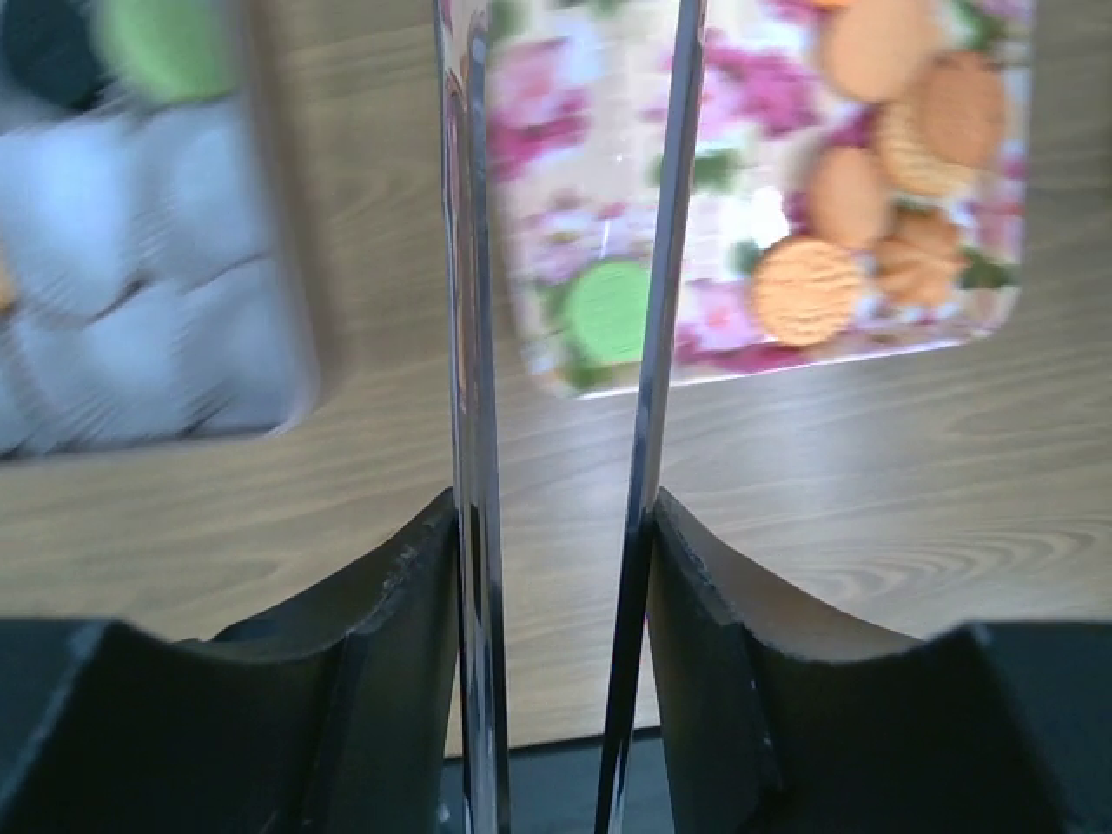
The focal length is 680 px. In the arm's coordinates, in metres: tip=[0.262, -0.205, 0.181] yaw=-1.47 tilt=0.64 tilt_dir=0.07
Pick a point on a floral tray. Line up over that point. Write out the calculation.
Floral tray: at (577, 65)
Where the gripper would land: (551, 378)
Error right in the image ≈ 0.013 m
Error up in the image ≈ 0.128 m
Image right, in the arm's axes = (cos(yaw), sin(yaw)) = (cos(-1.47), sin(-1.47)) = (0.101, -0.995)
Image up, in the arm's axes = (-sin(yaw), cos(yaw)) = (0.995, 0.101)
Move = error right · image right + error up · image up = 0.013 · (0.101, -0.995) + 0.128 · (0.995, 0.101) = (0.129, 0.000) m
Goal = tip + move = (0.262, -0.205) + (0.129, 0.000) = (0.391, -0.205) m
Distance to move = √(0.129² + 0.000²) = 0.129 m
Lined up before the move (within 0.02 m)? 0.129 ≥ 0.02, so no
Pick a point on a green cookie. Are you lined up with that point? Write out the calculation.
Green cookie: at (608, 299)
Where the gripper would land: (551, 378)
Error right in the image ≈ 0.026 m
Error up in the image ≈ 0.034 m
Image right, in the arm's axes = (cos(yaw), sin(yaw)) = (cos(-1.47), sin(-1.47)) = (0.101, -0.995)
Image up, in the arm's axes = (-sin(yaw), cos(yaw)) = (0.995, 0.101)
Move = error right · image right + error up · image up = 0.026 · (0.101, -0.995) + 0.034 · (0.995, 0.101) = (0.036, -0.022) m
Goal = tip + move = (0.262, -0.205) + (0.036, -0.022) = (0.298, -0.227) m
Distance to move = √(0.036² + (-0.022)²) = 0.042 m
Lined up (within 0.02 m)? 0.042 ≥ 0.02, so no
